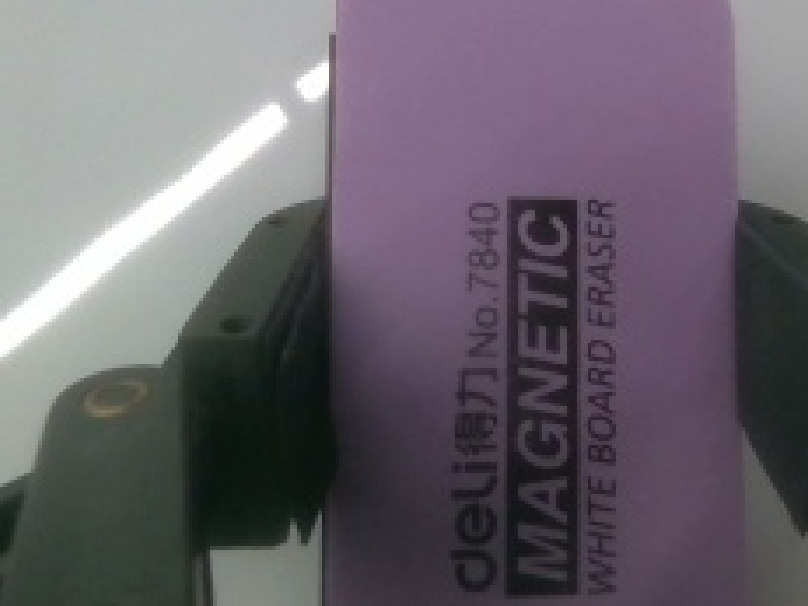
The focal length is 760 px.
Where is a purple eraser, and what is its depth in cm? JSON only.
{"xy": [536, 495], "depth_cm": 8.2}
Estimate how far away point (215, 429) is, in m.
0.068
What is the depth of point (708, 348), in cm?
8.5
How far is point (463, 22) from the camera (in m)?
0.088
